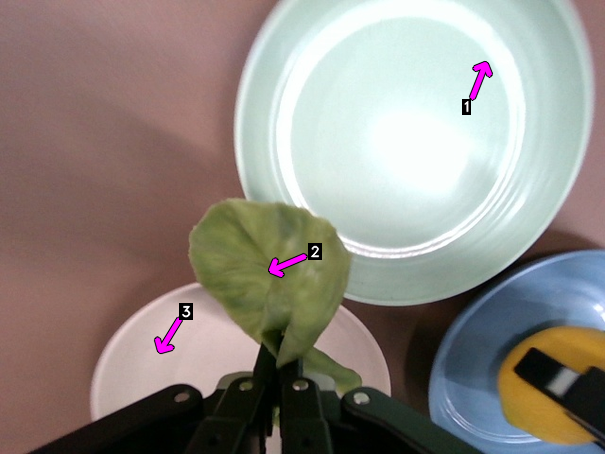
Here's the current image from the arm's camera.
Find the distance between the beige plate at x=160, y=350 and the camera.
The distance from the camera to the beige plate at x=160, y=350 is 243 millimeters.

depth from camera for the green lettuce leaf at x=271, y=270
Along the camera's viewing axis, the green lettuce leaf at x=271, y=270 is 139 millimeters out.

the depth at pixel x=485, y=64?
Pixel x=485, y=64 lies at roughly 207 millimeters from the camera.

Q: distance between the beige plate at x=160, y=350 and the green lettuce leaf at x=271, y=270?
As the crow flies, the beige plate at x=160, y=350 to the green lettuce leaf at x=271, y=270 is 148 millimeters.

